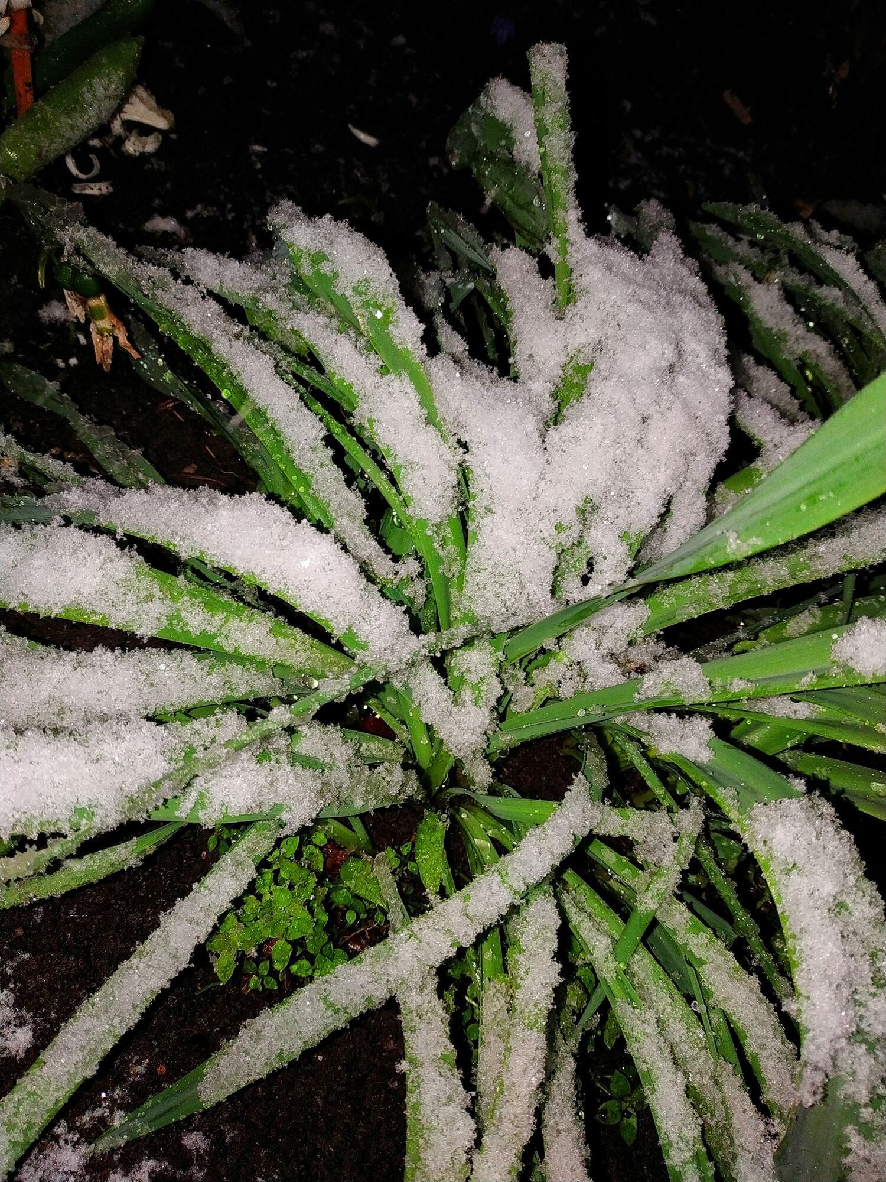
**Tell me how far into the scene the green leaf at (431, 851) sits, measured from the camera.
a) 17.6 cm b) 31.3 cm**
b) 31.3 cm

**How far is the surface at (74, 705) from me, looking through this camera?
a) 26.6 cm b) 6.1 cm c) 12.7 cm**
a) 26.6 cm

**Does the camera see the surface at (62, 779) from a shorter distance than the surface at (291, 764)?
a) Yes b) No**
a) Yes

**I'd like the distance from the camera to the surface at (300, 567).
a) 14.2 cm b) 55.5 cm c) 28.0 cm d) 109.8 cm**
c) 28.0 cm

